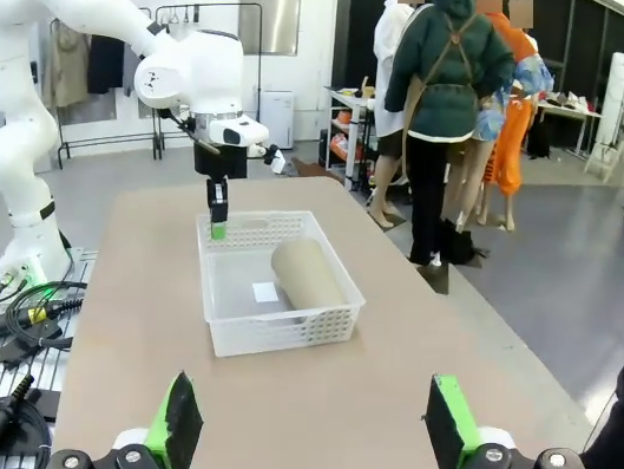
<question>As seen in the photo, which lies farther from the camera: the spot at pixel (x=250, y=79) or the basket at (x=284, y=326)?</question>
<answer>spot at pixel (x=250, y=79)</answer>
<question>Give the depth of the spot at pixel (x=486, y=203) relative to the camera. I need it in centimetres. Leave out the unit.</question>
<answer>277.1</answer>
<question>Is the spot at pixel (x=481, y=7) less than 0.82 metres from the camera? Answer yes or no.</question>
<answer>no</answer>
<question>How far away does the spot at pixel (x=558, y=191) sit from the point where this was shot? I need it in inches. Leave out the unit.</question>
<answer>139.9</answer>
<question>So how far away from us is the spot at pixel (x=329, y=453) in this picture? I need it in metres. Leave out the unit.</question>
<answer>0.424</answer>
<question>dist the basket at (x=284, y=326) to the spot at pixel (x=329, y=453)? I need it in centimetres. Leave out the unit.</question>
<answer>17.3</answer>
